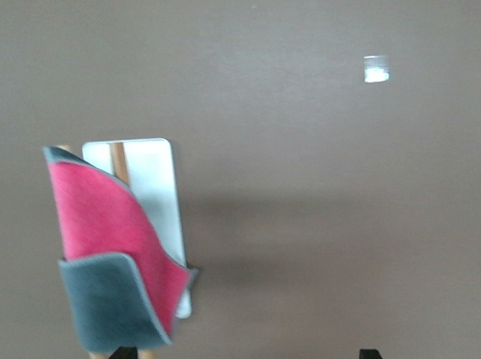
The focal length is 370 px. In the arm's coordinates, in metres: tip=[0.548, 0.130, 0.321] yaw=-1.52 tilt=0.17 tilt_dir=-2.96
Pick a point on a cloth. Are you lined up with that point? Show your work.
Cloth: at (112, 260)
Spot straight below the gripper: (259, 199)
Error right in the picture ≈ -0.142 m
Error up in the picture ≈ -0.028 m
Picture right, in the arm's axes = (cos(yaw), sin(yaw)) = (cos(-1.52), sin(-1.52)) = (0.051, -0.999)
Picture up, in the arm's axes = (-sin(yaw), cos(yaw)) = (0.999, 0.051)
Move = error right · picture right + error up · picture up = -0.142 · (0.051, -0.999) + (-0.028) · (0.999, 0.051) = (-0.035, 0.140) m
New position = tip + move = (0.548, 0.130) + (-0.035, 0.140) = (0.513, 0.270) m
Length of the move = √((-0.035)² + 0.140²) = 0.144 m
Lined up (within 0.02 m)? 0.144 ≥ 0.02, so no
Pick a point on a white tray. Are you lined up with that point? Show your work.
White tray: at (160, 187)
Spot straight below the gripper: (259, 199)
Error right in the picture ≈ -0.125 m
Error up in the picture ≈ 0.020 m
Picture right, in the arm's axes = (cos(yaw), sin(yaw)) = (cos(-1.52), sin(-1.52)) = (0.051, -0.999)
Picture up, in the arm's axes = (-sin(yaw), cos(yaw)) = (0.999, 0.051)
Move = error right · picture right + error up · picture up = -0.125 · (0.051, -0.999) + 0.020 · (0.999, 0.051) = (0.014, 0.126) m
New position = tip + move = (0.548, 0.130) + (0.014, 0.126) = (0.562, 0.256) m
Length of the move = √(0.014² + 0.126²) = 0.127 m
Lined up (within 0.02 m)? 0.127 ≥ 0.02, so no
